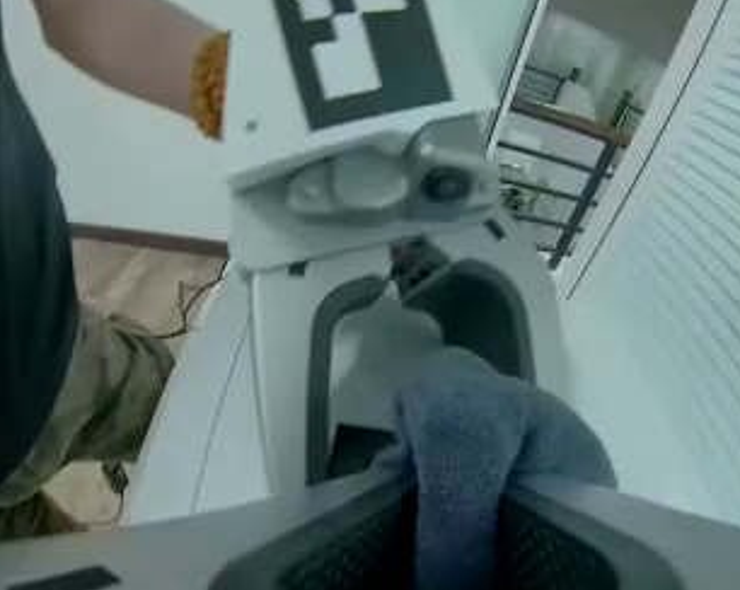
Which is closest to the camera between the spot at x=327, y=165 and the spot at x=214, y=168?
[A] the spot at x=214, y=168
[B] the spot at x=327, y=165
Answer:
[B]
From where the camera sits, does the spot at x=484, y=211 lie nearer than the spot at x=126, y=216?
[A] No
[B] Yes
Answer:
[B]
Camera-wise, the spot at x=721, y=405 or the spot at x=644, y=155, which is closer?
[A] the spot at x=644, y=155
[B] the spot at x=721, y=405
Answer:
[B]
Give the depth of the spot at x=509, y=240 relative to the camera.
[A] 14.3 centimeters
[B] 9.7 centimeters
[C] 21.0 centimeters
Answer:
[A]
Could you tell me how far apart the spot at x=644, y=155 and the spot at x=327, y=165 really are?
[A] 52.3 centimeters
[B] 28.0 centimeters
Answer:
[A]
